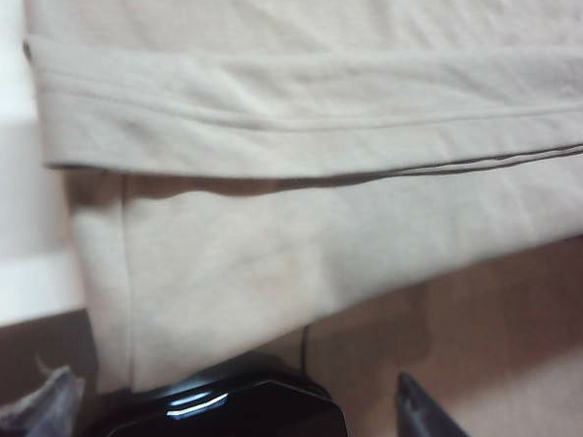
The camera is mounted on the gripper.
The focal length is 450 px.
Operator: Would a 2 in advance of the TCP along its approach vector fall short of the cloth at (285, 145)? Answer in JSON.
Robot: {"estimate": true}
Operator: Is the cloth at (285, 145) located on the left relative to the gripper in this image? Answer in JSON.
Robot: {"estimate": false}
